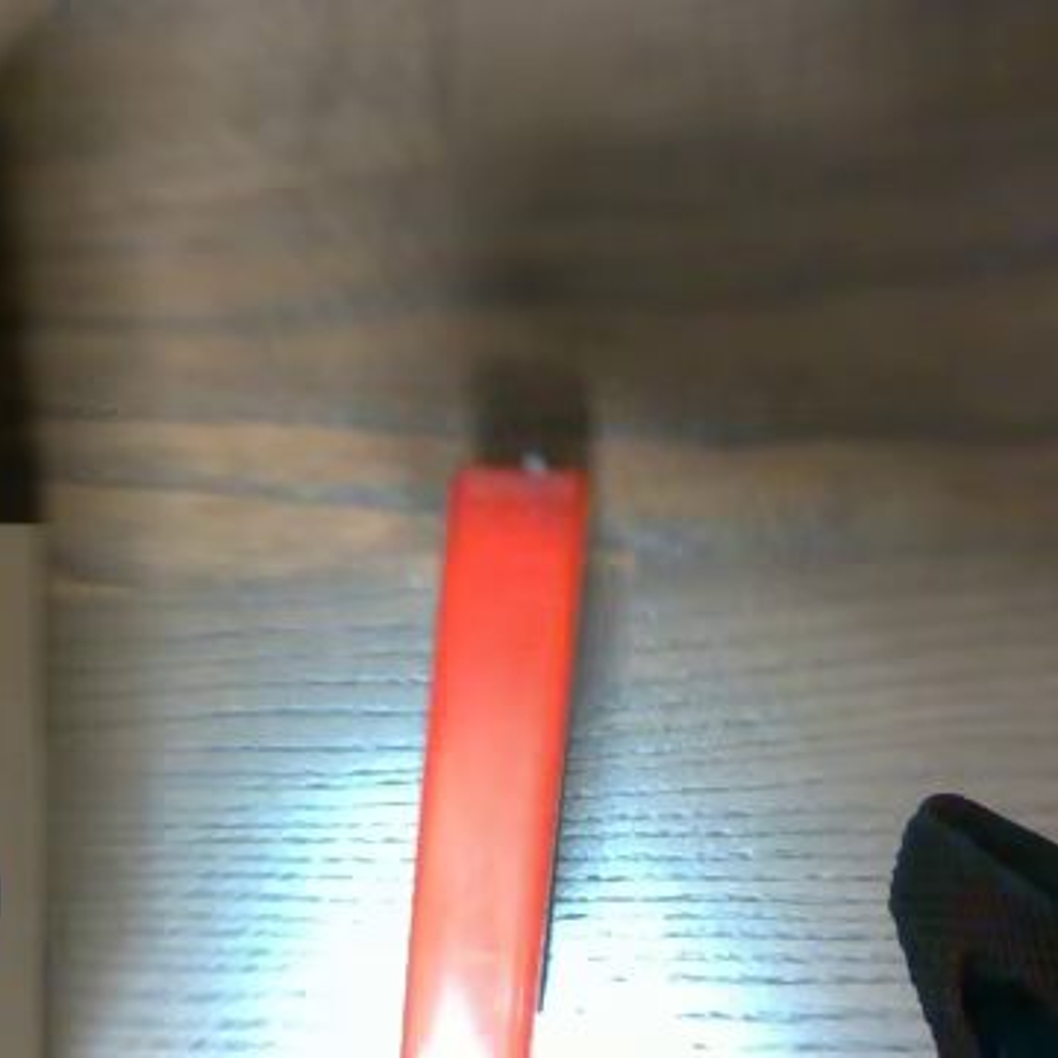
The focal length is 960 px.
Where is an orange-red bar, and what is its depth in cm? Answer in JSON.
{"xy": [515, 518], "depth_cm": 14.9}
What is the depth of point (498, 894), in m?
0.14
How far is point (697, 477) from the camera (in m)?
0.17
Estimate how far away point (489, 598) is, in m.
0.15
